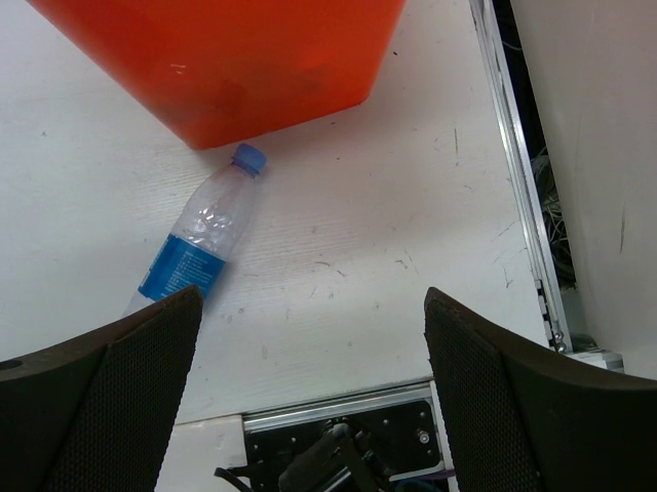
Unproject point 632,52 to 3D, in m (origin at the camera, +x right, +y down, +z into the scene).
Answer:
(0.275, -0.180, 0.360)

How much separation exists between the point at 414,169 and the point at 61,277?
410mm

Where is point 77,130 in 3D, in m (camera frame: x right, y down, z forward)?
(-0.285, -0.138, 0.452)

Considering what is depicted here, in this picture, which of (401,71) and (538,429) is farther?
(401,71)

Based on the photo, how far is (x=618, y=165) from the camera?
1.306 ft

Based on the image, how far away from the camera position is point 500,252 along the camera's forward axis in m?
0.46

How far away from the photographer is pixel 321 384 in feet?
1.43

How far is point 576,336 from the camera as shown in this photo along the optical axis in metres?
0.48

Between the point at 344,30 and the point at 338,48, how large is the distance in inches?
0.93

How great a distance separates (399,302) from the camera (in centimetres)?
44.6

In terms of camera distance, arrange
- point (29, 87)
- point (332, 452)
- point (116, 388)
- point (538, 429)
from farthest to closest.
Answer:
point (29, 87), point (332, 452), point (116, 388), point (538, 429)

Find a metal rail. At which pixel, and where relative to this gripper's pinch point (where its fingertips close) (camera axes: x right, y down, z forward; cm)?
(524,174), offset (24.2, -11.0, 33.2)

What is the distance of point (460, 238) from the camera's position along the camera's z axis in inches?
17.91

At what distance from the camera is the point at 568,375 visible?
0.07 metres

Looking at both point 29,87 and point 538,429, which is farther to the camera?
point 29,87

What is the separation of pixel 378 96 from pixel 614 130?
0.24 metres

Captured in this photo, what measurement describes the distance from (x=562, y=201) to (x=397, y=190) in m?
0.22

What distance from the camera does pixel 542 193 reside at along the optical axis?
0.50m
